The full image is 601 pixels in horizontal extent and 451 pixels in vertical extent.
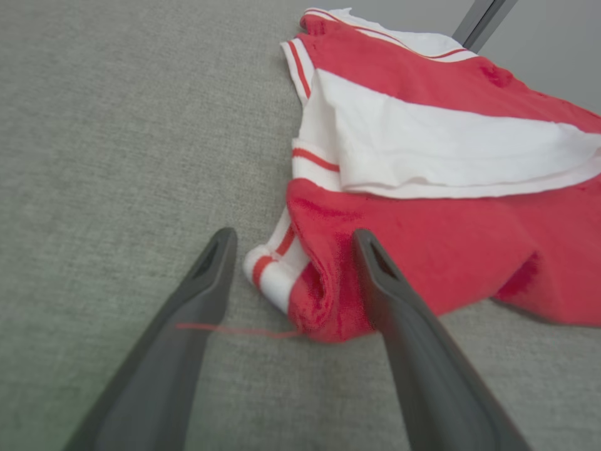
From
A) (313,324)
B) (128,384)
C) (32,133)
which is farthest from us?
(32,133)

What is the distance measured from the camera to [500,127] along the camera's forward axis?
0.491 feet

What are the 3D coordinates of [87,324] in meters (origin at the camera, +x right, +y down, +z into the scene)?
(-0.058, 0.027, 0.084)

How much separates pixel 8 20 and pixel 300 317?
0.206 meters

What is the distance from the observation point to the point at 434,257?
4.51 inches

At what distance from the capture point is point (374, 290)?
82mm

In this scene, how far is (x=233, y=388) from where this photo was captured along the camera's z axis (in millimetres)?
85

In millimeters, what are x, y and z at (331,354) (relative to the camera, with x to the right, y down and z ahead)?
(10, 40, 97)

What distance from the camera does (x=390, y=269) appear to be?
0.085 metres

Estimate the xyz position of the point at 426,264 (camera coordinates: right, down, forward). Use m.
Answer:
(0.046, 0.014, 0.113)

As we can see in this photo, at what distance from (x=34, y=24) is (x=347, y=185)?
180 mm

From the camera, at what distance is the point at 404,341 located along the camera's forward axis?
0.225 feet

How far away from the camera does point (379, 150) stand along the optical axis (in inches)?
5.01

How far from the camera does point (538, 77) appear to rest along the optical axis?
22.87 inches

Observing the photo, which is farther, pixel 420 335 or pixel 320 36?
pixel 320 36

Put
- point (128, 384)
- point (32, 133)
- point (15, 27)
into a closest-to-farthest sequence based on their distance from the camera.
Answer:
point (128, 384) < point (32, 133) < point (15, 27)

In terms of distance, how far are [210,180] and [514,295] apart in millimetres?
128

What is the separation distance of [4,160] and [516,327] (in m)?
0.198

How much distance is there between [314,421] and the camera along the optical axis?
0.086 metres

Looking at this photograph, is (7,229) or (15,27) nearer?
(7,229)

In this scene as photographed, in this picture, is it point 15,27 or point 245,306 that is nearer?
point 245,306

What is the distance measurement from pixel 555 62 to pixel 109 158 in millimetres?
762

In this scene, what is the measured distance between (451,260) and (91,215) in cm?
12.6
